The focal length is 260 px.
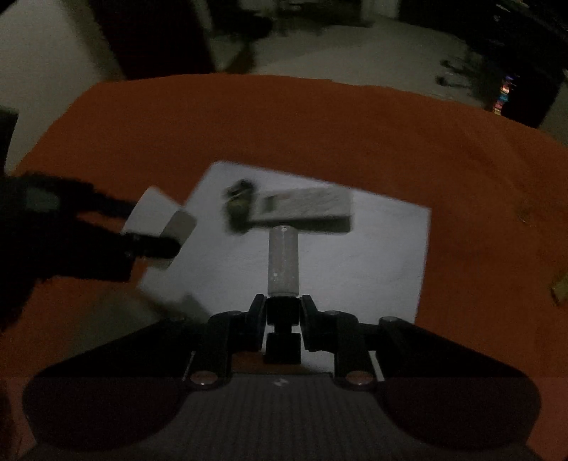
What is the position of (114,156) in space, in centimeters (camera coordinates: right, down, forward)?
(-44.8, -23.5, 56.6)

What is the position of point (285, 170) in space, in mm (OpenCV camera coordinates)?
(1, -133, 459)

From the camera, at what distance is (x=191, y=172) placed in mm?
488

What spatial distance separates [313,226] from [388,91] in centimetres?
45.3

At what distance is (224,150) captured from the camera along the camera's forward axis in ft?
1.655

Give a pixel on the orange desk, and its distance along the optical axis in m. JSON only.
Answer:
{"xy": [248, 124], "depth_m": 0.536}

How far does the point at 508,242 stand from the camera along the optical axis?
345 mm

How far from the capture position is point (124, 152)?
1.847 feet

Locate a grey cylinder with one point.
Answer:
[283,262]

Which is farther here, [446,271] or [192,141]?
[192,141]

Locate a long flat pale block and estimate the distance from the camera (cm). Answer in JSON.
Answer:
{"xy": [305, 205], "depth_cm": 36.9}

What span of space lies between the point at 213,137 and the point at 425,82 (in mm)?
2321

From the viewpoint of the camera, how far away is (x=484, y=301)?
311 millimetres

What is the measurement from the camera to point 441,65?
2.014 m

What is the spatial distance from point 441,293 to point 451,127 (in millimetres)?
403

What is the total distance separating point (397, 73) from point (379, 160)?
225.1 cm

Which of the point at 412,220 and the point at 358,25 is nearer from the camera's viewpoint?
the point at 412,220

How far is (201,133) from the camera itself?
1.781 ft

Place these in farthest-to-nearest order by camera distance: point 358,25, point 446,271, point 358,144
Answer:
point 358,25 → point 358,144 → point 446,271

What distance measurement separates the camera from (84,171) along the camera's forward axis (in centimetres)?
56.7
